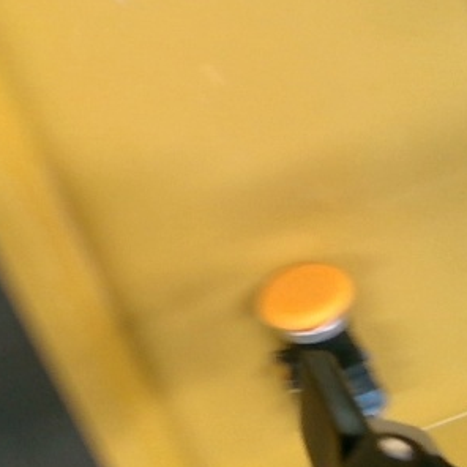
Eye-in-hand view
Quick check: width of the yellow button at [308, 295] (m)? Round it.
Answer: Just about 0.04 m.
